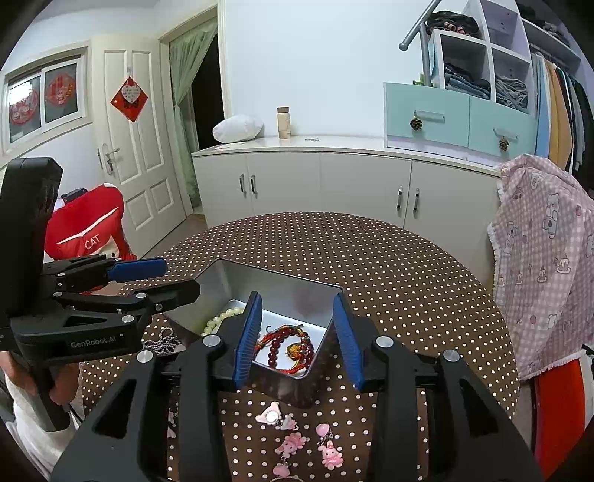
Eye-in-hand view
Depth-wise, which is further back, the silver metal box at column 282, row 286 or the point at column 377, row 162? The point at column 377, row 162.
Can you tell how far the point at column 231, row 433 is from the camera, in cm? 13.5cm.
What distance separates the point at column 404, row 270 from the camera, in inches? 11.9in.
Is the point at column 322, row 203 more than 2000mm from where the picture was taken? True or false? False.
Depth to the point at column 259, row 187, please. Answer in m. 1.095m.
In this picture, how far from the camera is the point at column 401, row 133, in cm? 79.6cm.
